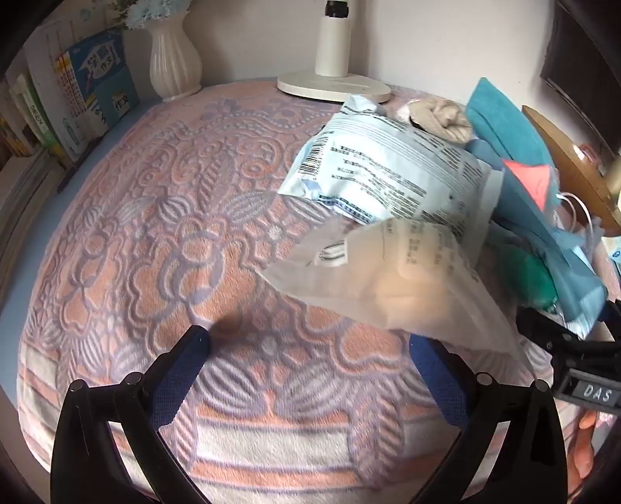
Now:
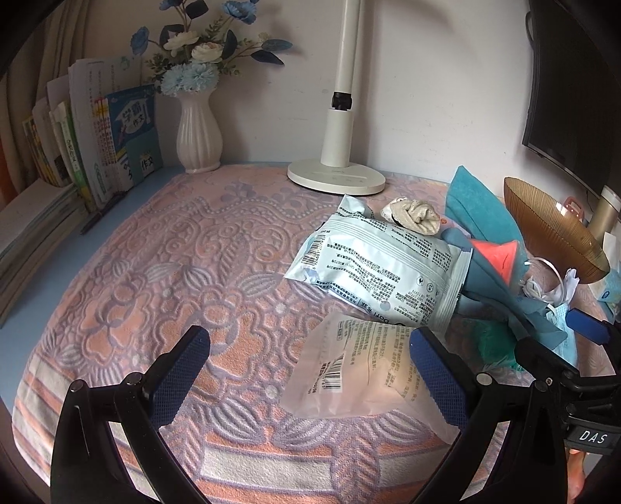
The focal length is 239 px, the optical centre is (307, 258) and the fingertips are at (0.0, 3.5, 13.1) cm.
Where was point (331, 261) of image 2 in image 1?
[337, 169]
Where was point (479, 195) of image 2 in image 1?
[505, 111]
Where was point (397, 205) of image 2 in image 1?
[418, 105]
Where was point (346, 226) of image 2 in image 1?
[354, 125]
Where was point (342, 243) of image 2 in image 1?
[350, 146]
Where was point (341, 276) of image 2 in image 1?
[350, 188]
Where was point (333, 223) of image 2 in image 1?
[337, 123]
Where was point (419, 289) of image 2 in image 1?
[449, 208]
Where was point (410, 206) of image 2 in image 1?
[435, 106]
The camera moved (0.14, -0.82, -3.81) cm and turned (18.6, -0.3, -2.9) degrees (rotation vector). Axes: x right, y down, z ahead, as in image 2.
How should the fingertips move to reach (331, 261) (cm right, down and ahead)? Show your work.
In image 1: (337, 169)
Lens distortion: small
With the camera's turn undone = (337, 169) rotated by (-18.6, 0.3, 2.9) degrees = (339, 252)
Shift in y = 252 − 261 = -9 px, too small to triangulate
Estimated depth ≈ 17.4 cm
Right of the camera = (x − centre x) × depth ÷ focal length = (331 − 307) × 17.4 ÷ 239 = 1.7 cm
Down from the camera = (y − centre y) × depth ÷ focal length = (261 − 258) × 17.4 ÷ 239 = 0.2 cm
From the fingertips = (right, down, depth) − fingertips = (1.7, 0.2, 17.4) − (0.0, 3.5, 13.1) = (1.7, -3.3, 4.3) cm
Between the fingers? no
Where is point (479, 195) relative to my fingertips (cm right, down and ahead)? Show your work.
In image 1: (505, 111)
Lens distortion: too large to triangulate
Estimated depth ≈ 18.4 cm
Right of the camera ≈ 16.8 cm
Down from the camera ≈ -6.3 cm
From the fingertips = (right, down, depth) − fingertips = (16.8, -6.3, 18.4) − (0.0, 3.5, 13.1) = (16.8, -9.8, 5.3) cm
Between the fingers? no
